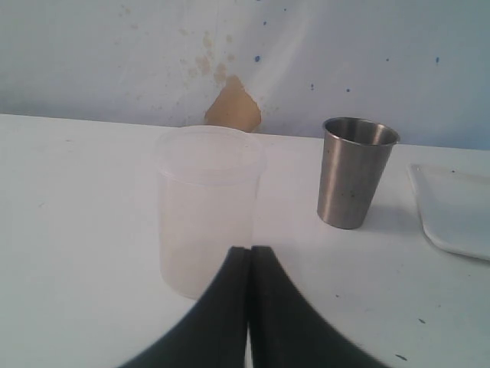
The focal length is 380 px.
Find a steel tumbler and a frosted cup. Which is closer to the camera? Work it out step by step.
Steel tumbler: at (355, 172), depth ≈ 42.5 cm
Frosted cup: at (208, 207), depth ≈ 29.1 cm
Comparison: 29.1 < 42.5
Answer: frosted cup
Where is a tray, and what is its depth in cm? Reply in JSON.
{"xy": [455, 215], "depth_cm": 51.4}
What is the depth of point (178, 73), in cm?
75.5
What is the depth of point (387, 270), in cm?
40.9
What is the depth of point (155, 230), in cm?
44.3
